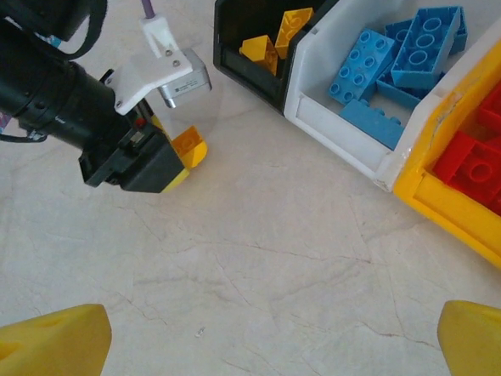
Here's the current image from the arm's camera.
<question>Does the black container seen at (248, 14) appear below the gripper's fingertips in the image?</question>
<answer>No</answer>
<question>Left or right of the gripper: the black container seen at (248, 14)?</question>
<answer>Left</answer>
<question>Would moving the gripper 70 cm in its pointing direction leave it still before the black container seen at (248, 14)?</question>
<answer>No</answer>
